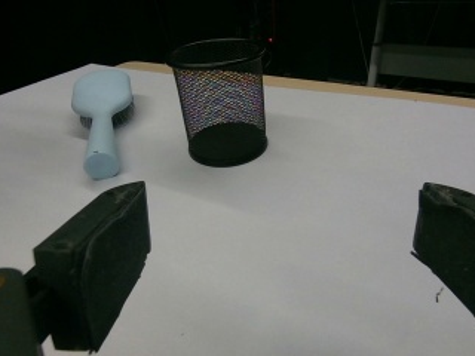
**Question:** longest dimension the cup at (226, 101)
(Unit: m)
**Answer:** 0.13 metres.

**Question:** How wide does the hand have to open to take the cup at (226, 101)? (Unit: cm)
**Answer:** Maybe 8 centimetres.

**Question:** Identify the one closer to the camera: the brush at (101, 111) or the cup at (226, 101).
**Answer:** That would be the cup.

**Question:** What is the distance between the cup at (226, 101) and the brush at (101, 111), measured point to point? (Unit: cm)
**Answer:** It's about 17 centimetres.

